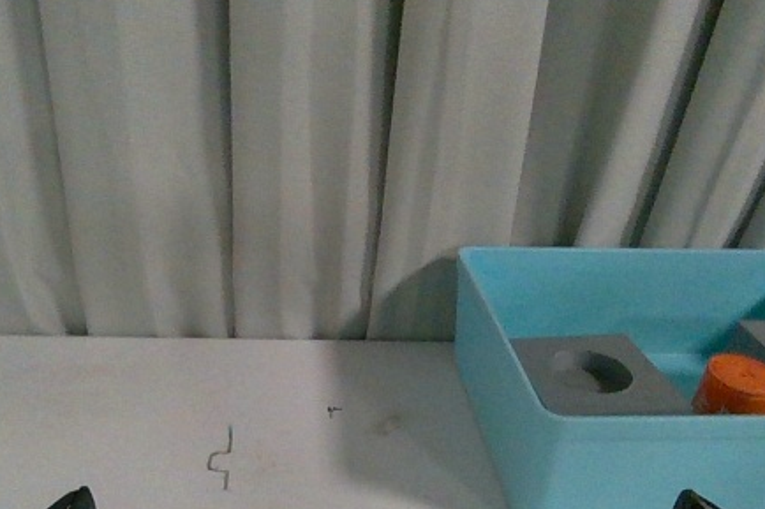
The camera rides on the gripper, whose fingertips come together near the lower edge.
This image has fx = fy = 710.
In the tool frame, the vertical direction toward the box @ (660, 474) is down.
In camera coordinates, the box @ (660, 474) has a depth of 0.408 m.
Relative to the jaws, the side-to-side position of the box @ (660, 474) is 0.199 m to the right.
